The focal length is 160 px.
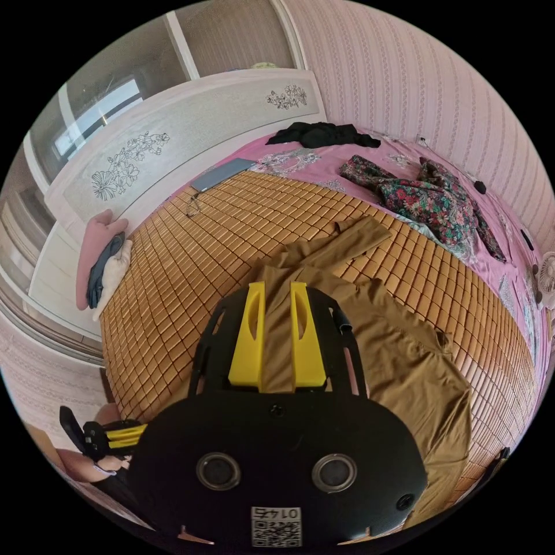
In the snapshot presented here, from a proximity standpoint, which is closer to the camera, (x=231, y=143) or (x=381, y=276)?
(x=381, y=276)

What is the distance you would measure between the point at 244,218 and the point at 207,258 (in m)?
0.14

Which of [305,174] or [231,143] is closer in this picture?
[305,174]

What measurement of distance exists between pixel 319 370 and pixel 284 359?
0.573 feet

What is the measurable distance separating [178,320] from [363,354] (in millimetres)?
334

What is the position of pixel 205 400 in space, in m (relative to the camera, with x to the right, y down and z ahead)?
(-0.025, 0.041, 0.045)

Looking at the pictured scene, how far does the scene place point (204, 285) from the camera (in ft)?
1.03

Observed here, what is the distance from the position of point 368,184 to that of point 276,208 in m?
0.26

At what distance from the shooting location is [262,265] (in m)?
0.30

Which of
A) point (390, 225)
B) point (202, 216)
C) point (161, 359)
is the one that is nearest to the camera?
point (161, 359)

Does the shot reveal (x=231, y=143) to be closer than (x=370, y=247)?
No

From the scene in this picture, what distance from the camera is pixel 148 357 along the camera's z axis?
256mm

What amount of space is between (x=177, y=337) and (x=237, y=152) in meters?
0.92

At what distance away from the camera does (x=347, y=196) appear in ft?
1.20

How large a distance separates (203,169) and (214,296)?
74.6cm

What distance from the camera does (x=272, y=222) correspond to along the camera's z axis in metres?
0.37

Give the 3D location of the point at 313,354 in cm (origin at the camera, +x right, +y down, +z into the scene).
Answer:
(1.6, 3.2, 6.7)

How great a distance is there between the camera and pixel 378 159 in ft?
1.59

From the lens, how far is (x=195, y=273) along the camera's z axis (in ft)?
1.11

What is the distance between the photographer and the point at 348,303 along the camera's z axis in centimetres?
24.0

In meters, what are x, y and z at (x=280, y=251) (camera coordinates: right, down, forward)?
(0.008, -0.061, 0.315)

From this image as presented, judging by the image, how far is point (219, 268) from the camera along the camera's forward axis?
1.072ft

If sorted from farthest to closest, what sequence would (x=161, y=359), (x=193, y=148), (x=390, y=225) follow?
(x=193, y=148) → (x=390, y=225) → (x=161, y=359)
